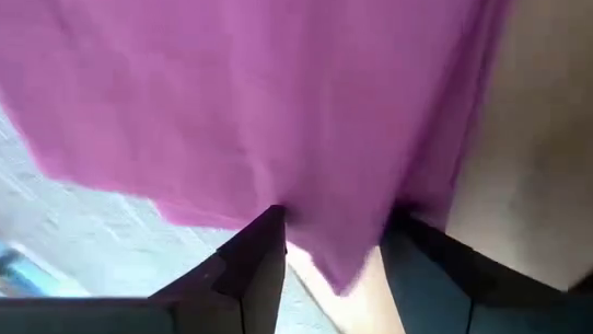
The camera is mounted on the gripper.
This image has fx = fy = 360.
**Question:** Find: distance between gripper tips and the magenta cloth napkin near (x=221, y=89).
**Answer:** Approximately 0.052m.

